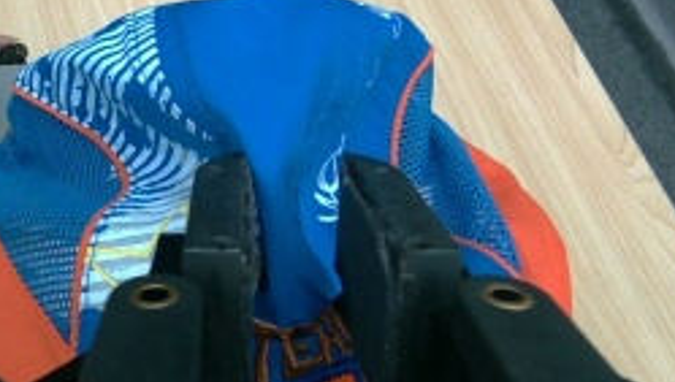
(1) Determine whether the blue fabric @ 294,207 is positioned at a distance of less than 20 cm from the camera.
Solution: Yep.
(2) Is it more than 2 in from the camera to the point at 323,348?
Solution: Yep.
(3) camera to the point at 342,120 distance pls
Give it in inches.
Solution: Around 5.7 in.
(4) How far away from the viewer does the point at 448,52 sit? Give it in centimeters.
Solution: Around 48.0 cm.
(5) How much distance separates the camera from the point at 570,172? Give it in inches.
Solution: Around 18.6 in.
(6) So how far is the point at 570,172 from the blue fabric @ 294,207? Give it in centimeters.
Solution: Around 42.2 cm.
